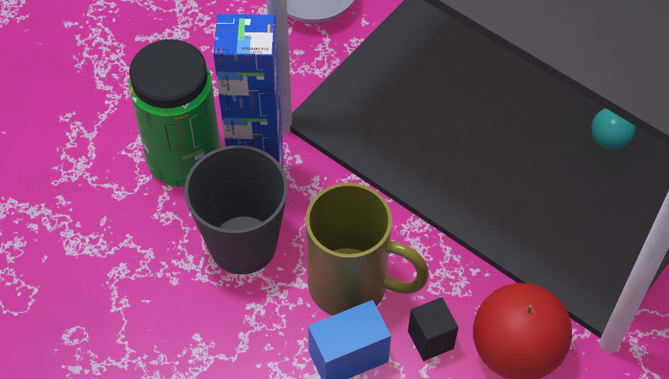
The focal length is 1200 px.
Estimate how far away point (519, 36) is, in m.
0.823
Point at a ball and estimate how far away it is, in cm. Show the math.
Position in the image: (611, 130)
Opposite edges: (593, 121), (629, 142)
Apparent size = sqrt((629 - 593)**2 + (142 - 121)**2) = 42 px
Real size ~ 3.8 cm
Distance from the camera = focal length * real size / apparent size = 1200 * 3.8 / 42 = 108.6 cm
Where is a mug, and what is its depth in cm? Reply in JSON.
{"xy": [353, 232], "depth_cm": 104.2}
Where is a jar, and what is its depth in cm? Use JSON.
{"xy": [173, 108], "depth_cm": 100.1}
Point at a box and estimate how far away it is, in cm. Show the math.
Position in the image: (249, 81)
Opposite edges: (219, 92), (279, 89)
Apparent size = sqrt((279 - 219)**2 + (92 - 89)**2) = 60 px
Real size ~ 4.8 cm
Distance from the camera = focal length * real size / apparent size = 1200 * 4.8 / 60 = 96.0 cm
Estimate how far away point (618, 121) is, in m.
1.087
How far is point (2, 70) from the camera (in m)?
1.175
